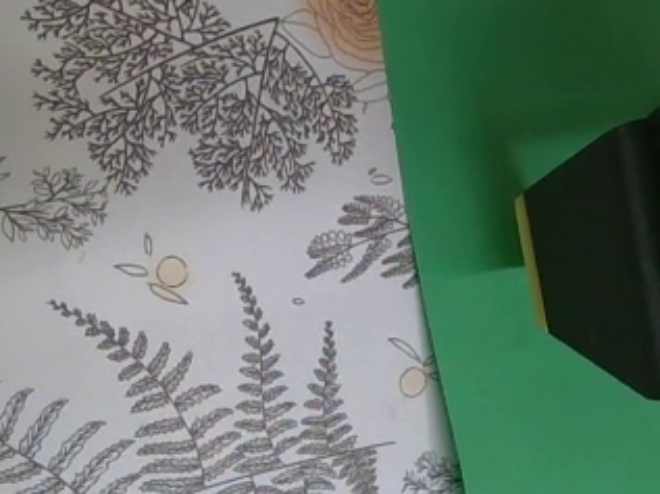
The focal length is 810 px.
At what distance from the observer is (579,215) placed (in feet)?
0.63

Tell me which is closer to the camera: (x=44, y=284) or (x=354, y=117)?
(x=44, y=284)

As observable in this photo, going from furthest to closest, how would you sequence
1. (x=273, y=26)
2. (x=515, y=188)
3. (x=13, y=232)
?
(x=515, y=188) → (x=273, y=26) → (x=13, y=232)

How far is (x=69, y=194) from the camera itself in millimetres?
175

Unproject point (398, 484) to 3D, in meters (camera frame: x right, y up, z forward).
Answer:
(0.017, -0.061, 0.219)

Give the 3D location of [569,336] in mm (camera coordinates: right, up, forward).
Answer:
(58, -21, 204)

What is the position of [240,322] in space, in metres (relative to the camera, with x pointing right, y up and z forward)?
(-0.022, -0.018, 0.196)

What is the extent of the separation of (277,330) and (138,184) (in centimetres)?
5.0

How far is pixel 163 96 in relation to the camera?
18.5cm

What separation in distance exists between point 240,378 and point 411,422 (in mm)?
52

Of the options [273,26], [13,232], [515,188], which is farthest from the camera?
[515,188]

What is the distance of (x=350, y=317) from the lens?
211 millimetres

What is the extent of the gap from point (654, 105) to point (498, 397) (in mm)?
111

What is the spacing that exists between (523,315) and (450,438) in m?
0.04

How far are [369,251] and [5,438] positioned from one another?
0.10 m

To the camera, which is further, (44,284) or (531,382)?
(531,382)

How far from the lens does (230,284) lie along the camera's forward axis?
194 mm

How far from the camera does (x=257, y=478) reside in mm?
198

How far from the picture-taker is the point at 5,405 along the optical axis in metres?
0.17

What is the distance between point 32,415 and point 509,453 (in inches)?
5.21

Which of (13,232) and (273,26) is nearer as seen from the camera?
(13,232)

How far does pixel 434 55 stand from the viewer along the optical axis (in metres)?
0.22

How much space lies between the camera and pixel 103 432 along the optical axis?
18.0 centimetres
